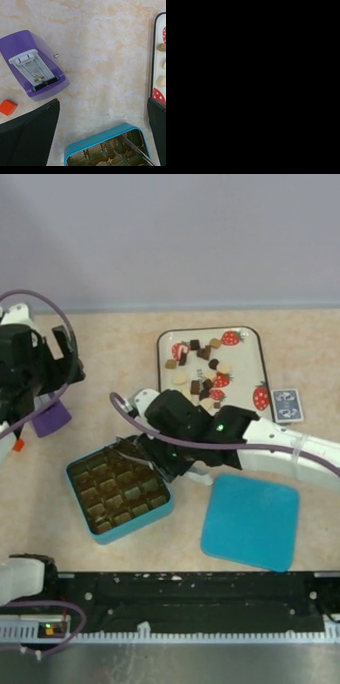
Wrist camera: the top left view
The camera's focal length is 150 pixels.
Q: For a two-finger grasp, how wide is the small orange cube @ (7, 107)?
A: 1.2 in
